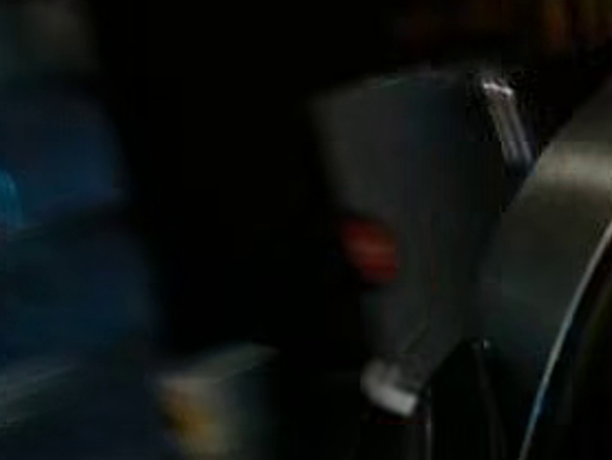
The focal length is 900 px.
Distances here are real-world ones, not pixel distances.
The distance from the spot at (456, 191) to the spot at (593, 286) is 376mm.
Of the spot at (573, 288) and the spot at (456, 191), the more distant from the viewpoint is the spot at (456, 191).
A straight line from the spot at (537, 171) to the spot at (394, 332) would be 380mm long.
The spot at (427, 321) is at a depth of 476mm.
